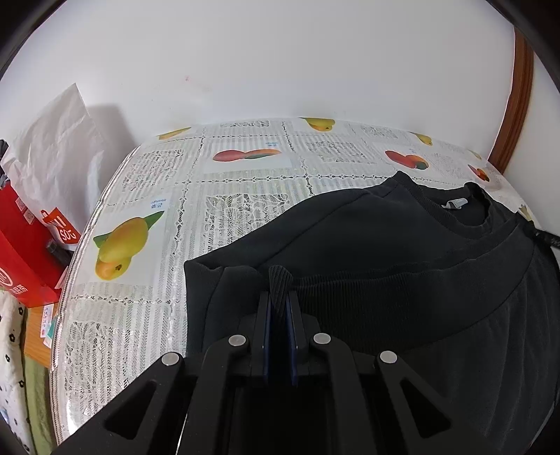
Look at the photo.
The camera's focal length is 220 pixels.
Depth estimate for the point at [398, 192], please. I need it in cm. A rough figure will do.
19
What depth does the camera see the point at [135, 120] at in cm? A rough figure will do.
27
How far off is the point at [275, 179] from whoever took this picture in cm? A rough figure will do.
21
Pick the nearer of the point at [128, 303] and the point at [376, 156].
point at [128, 303]
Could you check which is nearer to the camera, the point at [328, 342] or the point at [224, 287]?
point at [328, 342]
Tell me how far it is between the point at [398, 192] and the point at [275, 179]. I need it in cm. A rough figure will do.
13
